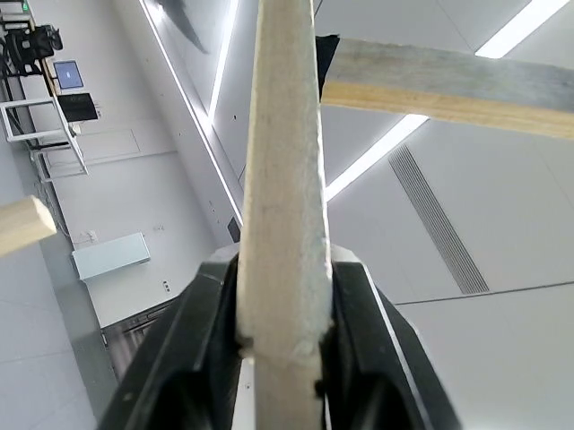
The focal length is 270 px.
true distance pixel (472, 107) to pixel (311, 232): 15 centimeters
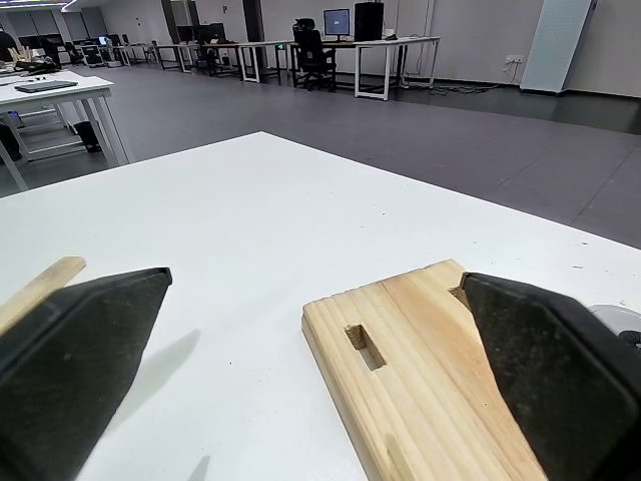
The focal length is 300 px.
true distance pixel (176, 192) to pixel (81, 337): 43 centimeters
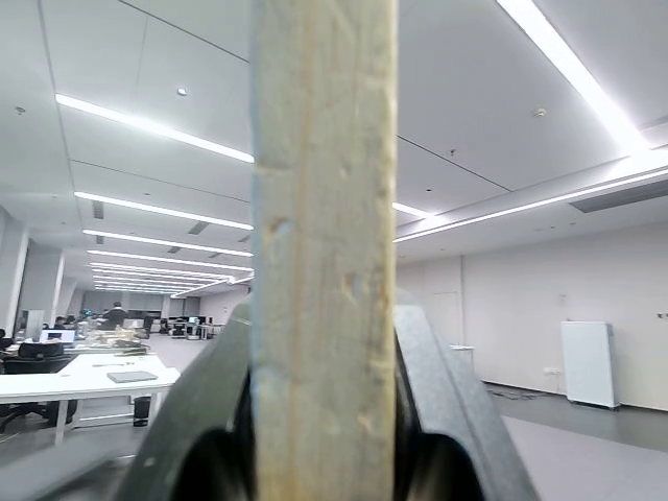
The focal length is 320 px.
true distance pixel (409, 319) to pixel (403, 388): 2 centimeters
